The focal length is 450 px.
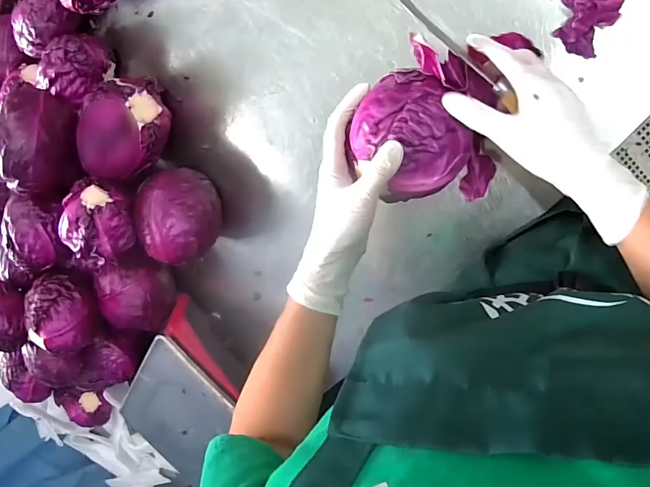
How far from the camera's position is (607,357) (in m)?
0.20

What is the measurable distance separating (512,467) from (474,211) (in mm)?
301

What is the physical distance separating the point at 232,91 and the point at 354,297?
282mm

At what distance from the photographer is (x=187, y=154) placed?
0.55 meters

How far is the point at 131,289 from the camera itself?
53.1 centimetres

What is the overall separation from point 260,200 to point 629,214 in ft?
1.33

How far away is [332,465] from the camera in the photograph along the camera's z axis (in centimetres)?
20.3

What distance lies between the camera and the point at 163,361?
0.54 m

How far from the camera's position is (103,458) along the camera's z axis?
2.929ft

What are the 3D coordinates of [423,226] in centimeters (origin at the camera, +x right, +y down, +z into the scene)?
(10.4, -1.8, 46.1)

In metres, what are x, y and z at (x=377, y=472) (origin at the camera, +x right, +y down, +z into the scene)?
(0.023, 0.110, 0.191)

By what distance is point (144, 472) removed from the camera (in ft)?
2.78

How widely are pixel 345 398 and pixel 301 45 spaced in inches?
13.92

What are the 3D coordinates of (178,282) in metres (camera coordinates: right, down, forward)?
(-0.220, 0.059, 0.641)

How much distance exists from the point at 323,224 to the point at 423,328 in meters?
0.14

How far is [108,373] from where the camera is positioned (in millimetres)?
617

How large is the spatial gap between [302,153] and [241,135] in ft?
0.26

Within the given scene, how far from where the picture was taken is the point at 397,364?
23.9 centimetres
